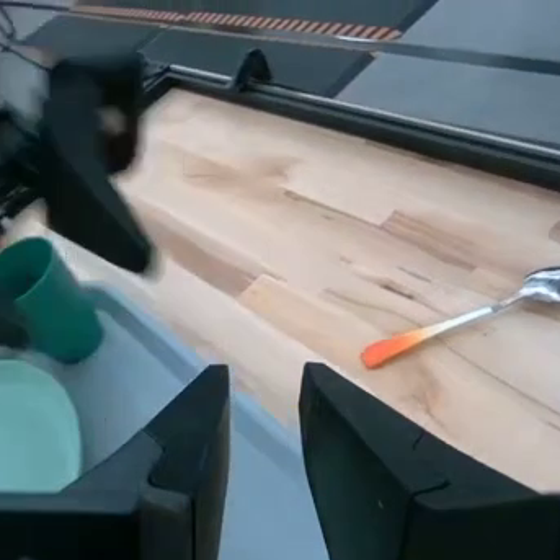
[request] How much further along its pointing direction must the tool tip go to reach the level of the spoon seen at column 555, row 284?
[reply] 253 millimeters
[request] does the tool need to go right to center on the cup seen at column 25, row 268
[reply] No
[request] What is the depth gap between the gripper fingertips and the cup seen at column 25, row 268, along the approach direction only?
[reply] 363 millimeters
[request] Please say whether the spoon seen at column 555, row 284 lies to the right of the robot's hand.
[reply] Yes
